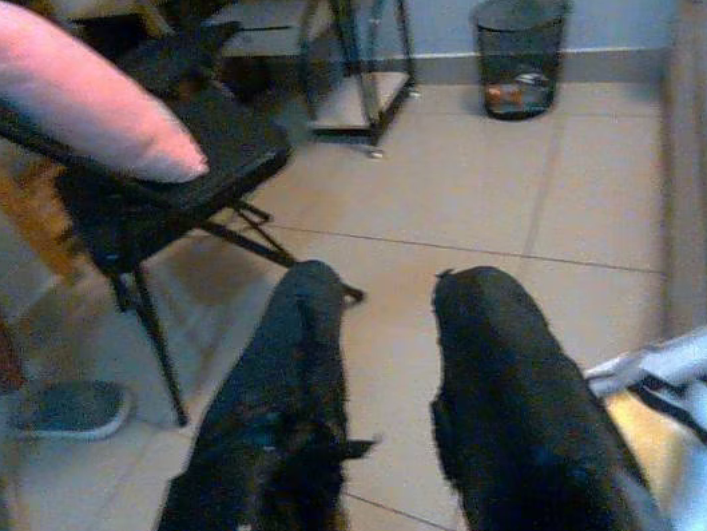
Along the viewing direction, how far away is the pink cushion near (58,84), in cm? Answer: 63.6 cm
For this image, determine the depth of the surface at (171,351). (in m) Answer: 1.096 m
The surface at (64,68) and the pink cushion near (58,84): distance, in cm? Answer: 2.3 cm
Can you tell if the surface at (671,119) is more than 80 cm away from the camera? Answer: yes
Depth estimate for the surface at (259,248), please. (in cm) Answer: 96.6 cm
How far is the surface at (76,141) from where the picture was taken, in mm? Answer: 687 mm
